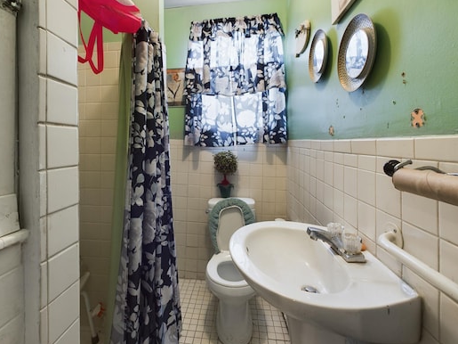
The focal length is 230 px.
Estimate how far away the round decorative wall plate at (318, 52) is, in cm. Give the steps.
Edge pixels: (320, 29), (316, 82)
True size ≈ 29.7 cm
Size in the image = √((320 − 316)² + (82 − 29)²) = 53 px
Depth = focal length × true size / size in the image = 230 × 29.7 / 53 = 128.9 cm
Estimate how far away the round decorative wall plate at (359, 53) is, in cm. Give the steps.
Edge pixels: (362, 13), (352, 92)
True size ≈ 30.9 cm
Size in the image = √((362 − 352)² + (92 − 13)²) = 80 px
Depth = focal length × true size / size in the image = 230 × 30.9 / 80 = 88.8 cm
